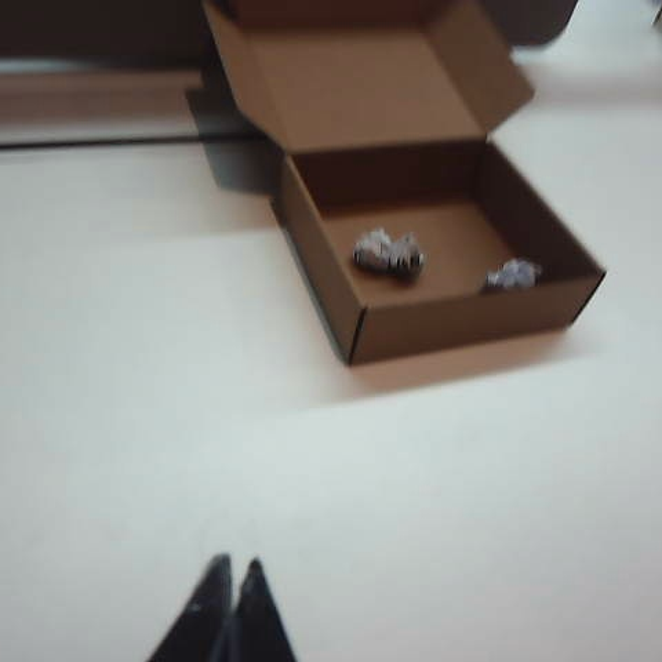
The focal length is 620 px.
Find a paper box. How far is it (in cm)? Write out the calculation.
Pixel: (379, 97)
Endpoints: (281, 205), (507, 115)
Size in the image = √((507 - 281)² + (205 - 115)²) = 243 px
True size ≈ 23.3 cm
Distance from the camera = focal length × true size / size in the image = 620 × 23.3 / 243 = 59.4 cm
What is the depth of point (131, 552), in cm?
36.3
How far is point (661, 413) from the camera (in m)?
0.482
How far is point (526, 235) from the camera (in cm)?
55.8
